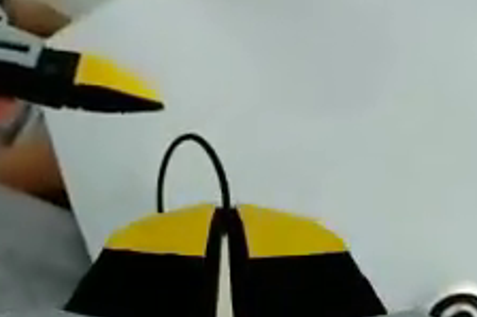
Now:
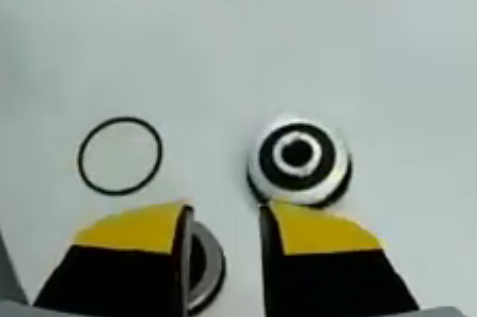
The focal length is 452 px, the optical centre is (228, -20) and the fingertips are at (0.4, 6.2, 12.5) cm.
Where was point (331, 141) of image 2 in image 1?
out of view
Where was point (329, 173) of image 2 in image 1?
out of view
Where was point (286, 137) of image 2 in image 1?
[449, 309]
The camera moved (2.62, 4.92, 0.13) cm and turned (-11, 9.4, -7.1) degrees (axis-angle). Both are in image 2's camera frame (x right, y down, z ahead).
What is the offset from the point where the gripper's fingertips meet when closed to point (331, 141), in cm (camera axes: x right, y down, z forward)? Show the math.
Same point in image 1: out of view, so can't triangulate
Estimated depth ≈ 16.9 cm
Right of the camera ≈ 4.1 cm
Down from the camera ≈ 6.4 cm
From the fingertips = (right, down, depth) − fingertips = (4.1, 6.4, 16.9) − (0.4, 6.2, 12.5) = (3.7, 0.2, 4.4) cm
Between the fingers? no
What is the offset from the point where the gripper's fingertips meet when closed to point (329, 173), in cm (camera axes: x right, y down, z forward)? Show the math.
Same point in image 1: out of view, so can't triangulate
Estimated depth ≈ 16.0 cm
Right of the camera ≈ 3.9 cm
Down from the camera ≈ 7.4 cm
From the fingertips = (right, down, depth) − fingertips = (3.9, 7.4, 16.0) − (0.4, 6.2, 12.5) = (3.5, 1.2, 3.5) cm
Between the fingers? no
